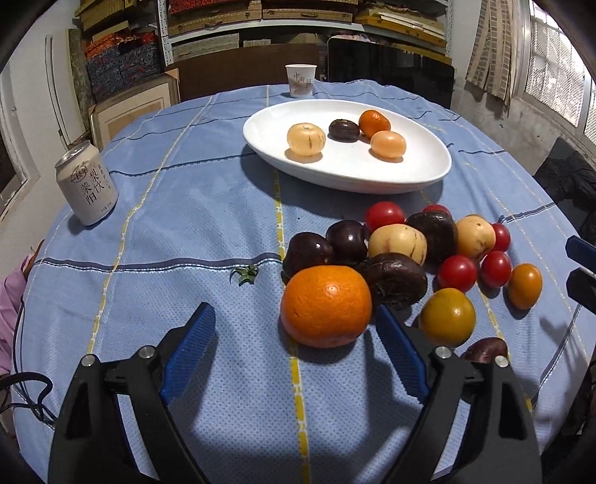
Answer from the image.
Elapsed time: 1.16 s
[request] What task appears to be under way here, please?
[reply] Picking up or sorting produce
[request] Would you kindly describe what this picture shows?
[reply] A two-fingered gripper reaches toward an orange and a pile of small round produce on a blue cloth, with a white oval plate, a can and a cup further back.
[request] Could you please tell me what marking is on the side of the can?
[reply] Dark, Chinese-style characters
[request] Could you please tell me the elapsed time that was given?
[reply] 1.16 s
[request] Depth of the paper cup at (301, 80) from the viewer? Measure in mm.
[reply] Around 420 millimeters
[request] distance from camera to the small green stem at (245, 273)? Measure in mm.
[reply] Around 155 millimeters
[request] What's the depth of the white plate at (421, 171) in this frame? Measure in mm.
[reply] Around 228 millimeters
